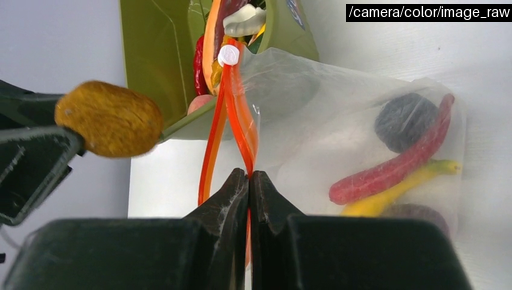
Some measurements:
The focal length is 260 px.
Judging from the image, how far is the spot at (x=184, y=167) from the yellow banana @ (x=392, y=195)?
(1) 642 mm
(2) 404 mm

2

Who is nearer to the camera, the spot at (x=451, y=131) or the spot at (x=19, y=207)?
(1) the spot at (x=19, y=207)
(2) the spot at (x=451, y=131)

1

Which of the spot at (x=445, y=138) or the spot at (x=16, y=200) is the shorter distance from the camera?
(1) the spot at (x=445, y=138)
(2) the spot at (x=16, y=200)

2

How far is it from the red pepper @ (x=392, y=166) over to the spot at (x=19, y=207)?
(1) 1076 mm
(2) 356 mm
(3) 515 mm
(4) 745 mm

2

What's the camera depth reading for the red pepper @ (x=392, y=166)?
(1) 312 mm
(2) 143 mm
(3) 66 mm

1

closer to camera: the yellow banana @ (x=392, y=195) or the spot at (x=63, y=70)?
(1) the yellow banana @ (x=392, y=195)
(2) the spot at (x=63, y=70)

1

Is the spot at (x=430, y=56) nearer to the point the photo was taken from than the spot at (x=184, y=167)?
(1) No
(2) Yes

2

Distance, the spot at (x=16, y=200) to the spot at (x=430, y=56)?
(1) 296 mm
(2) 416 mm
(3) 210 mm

2

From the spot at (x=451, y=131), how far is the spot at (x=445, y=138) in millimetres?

10 mm

